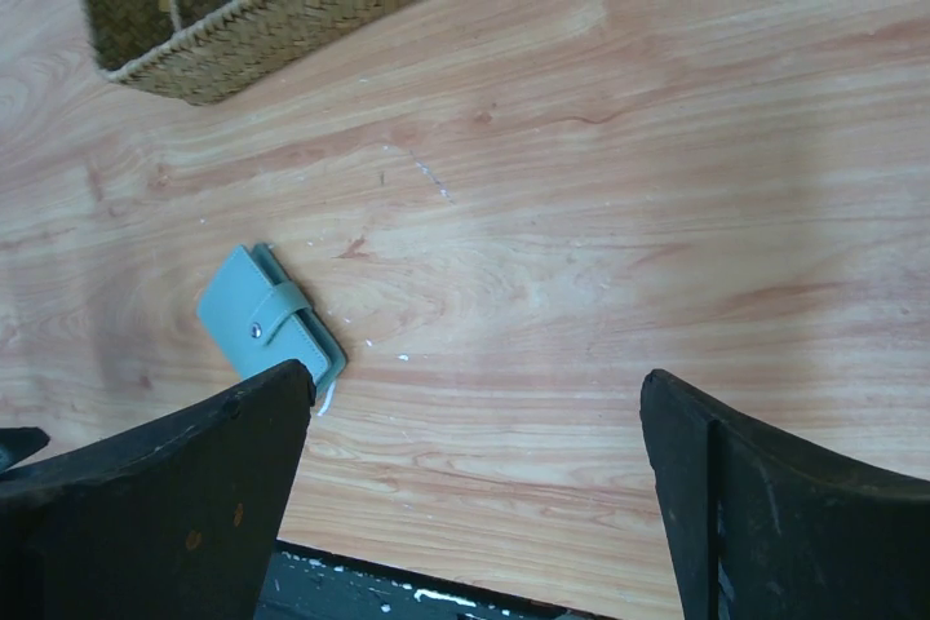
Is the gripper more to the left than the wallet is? no
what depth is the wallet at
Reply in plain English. Estimated at 13.5 inches.
